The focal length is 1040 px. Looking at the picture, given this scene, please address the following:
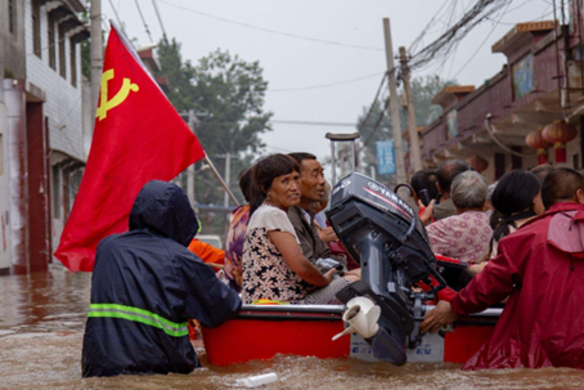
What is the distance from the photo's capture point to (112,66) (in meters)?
9.54

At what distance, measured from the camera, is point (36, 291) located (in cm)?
1671

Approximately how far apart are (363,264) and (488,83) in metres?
21.8

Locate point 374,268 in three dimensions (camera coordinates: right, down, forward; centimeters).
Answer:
(46, 41, 583)

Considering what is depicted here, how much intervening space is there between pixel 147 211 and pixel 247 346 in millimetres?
1250

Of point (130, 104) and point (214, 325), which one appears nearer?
point (214, 325)

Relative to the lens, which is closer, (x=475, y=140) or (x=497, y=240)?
(x=497, y=240)

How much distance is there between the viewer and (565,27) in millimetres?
18413

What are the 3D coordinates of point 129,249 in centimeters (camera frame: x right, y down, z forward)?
(-86, 29, 554)

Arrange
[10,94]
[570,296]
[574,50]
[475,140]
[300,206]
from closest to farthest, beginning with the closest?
[570,296], [300,206], [574,50], [10,94], [475,140]

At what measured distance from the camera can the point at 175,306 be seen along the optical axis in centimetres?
554

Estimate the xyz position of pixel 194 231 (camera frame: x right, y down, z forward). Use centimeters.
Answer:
(-54, 20, 578)

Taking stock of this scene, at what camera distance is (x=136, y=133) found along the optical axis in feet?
30.1

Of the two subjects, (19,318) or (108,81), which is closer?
(108,81)

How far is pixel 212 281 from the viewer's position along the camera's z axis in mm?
5688

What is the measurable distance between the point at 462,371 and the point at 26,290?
12484 mm

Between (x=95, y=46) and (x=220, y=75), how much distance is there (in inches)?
2022

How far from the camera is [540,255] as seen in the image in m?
5.52

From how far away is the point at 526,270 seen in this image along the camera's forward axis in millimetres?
5561

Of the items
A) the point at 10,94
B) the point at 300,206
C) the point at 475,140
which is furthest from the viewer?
the point at 475,140

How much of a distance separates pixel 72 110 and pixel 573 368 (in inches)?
1152

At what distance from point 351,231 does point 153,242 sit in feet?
3.78

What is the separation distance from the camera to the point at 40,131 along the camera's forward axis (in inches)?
1050
